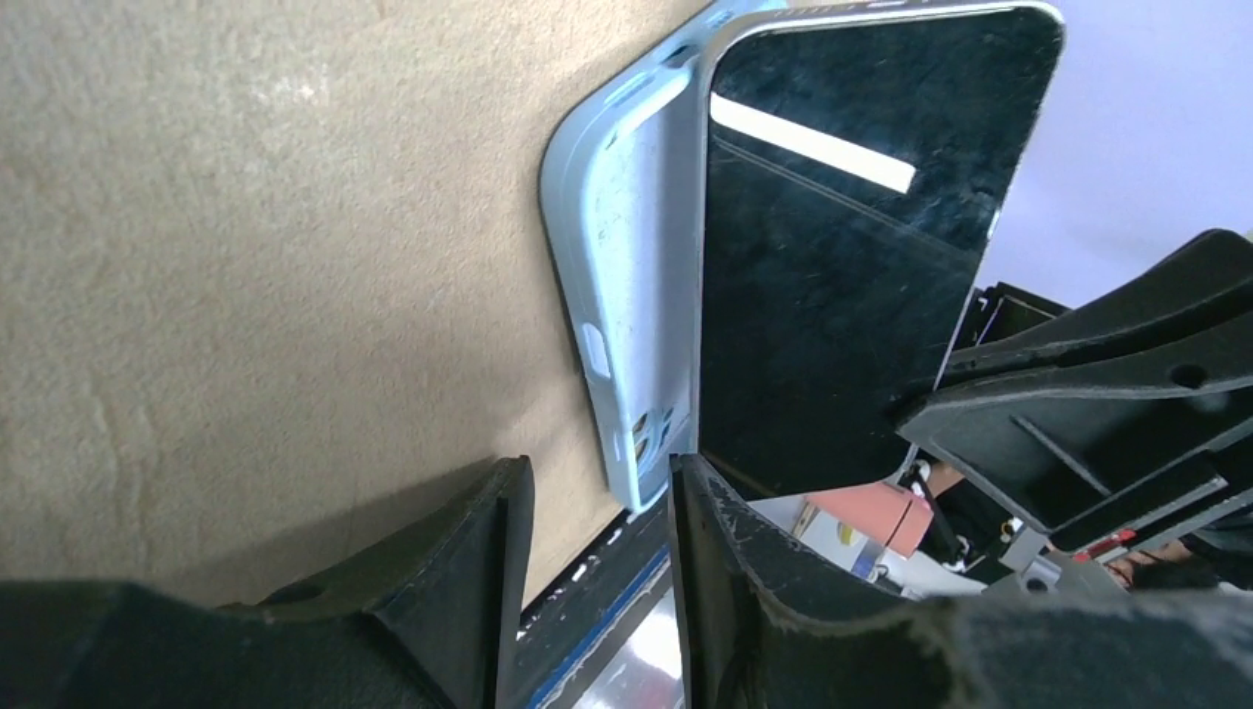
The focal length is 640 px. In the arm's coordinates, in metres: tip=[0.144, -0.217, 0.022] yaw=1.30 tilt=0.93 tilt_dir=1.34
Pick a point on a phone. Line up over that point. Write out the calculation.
Phone: at (872, 102)
Going straight down, the gripper lands at: (537, 425)
Error right in the image ≈ 0.059 m
Error up in the image ≈ 0.072 m
Image right, in the arm's axes = (cos(yaw), sin(yaw)) = (cos(1.30), sin(1.30)) = (0.267, 0.964)
Image up, in the arm's axes = (-sin(yaw), cos(yaw)) = (-0.964, 0.267)
Move = error right × image right + error up × image up = 0.059 × (0.267, 0.964) + 0.072 × (-0.964, 0.267) = (-0.054, 0.076) m
New position = tip + move = (0.144, -0.217) + (-0.054, 0.076) = (0.090, -0.141) m
Length of the move = √((-0.054)² + 0.076²) = 0.093 m
Lined up before moving (within 0.02 m)? 0.093 ≥ 0.02, so no
